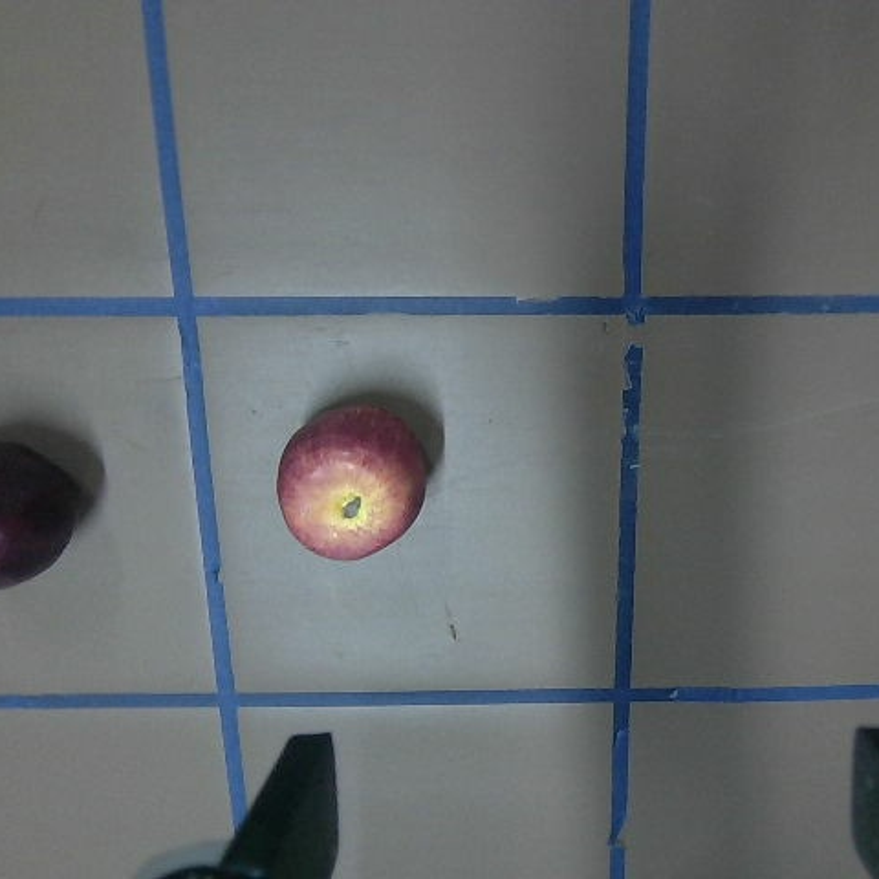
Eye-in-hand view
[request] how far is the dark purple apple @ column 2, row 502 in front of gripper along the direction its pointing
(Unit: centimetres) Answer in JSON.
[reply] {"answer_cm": 25.3}
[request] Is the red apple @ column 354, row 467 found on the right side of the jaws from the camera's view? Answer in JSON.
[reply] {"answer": false}
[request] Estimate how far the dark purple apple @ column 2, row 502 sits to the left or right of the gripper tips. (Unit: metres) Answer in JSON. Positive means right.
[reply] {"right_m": -0.268}
